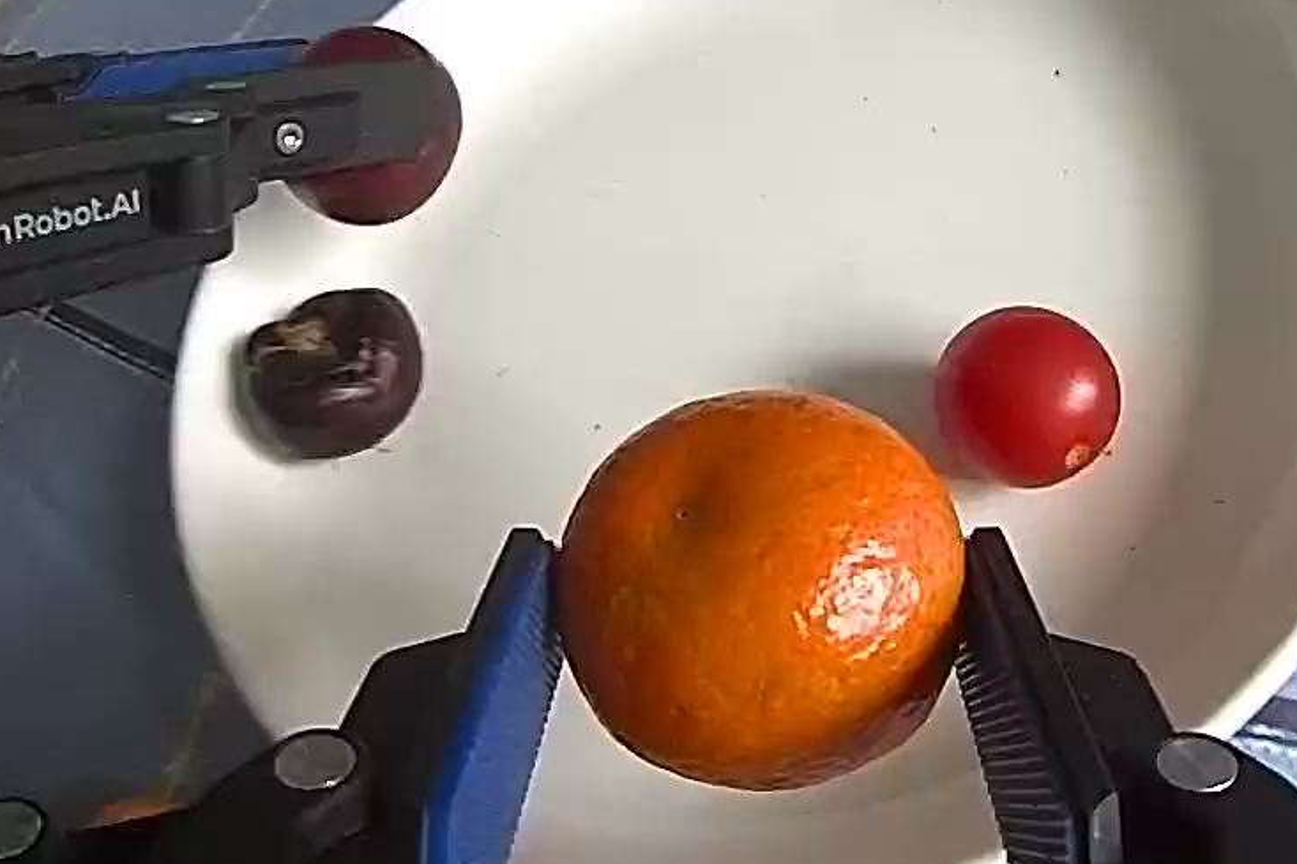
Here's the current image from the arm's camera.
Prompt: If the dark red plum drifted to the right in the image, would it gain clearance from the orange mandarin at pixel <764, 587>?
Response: no

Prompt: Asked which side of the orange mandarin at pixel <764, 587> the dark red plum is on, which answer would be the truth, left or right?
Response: left

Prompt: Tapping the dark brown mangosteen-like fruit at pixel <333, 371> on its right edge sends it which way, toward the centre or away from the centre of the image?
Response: away from the centre

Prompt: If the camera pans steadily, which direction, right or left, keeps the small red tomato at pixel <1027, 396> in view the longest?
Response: right

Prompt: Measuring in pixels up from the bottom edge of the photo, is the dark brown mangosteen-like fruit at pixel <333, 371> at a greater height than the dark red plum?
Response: no

